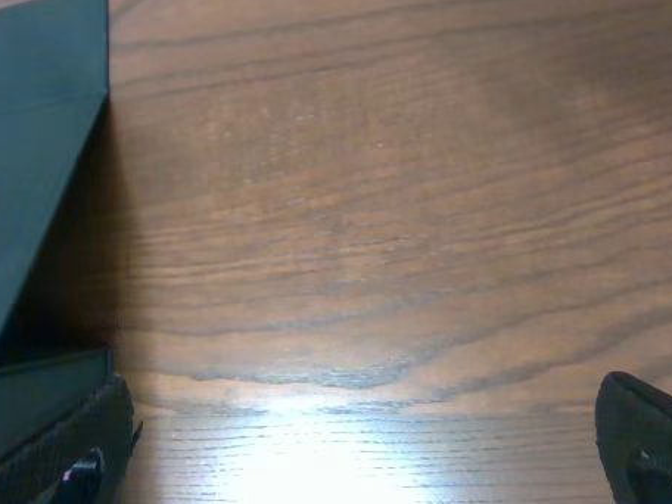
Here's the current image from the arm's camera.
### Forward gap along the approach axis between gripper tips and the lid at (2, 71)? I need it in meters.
0.284 meters

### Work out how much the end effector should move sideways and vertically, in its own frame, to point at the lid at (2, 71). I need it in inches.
Left 10.1 inches / up 1.5 inches

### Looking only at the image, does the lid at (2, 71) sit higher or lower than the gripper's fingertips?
Higher

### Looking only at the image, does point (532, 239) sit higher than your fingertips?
Yes

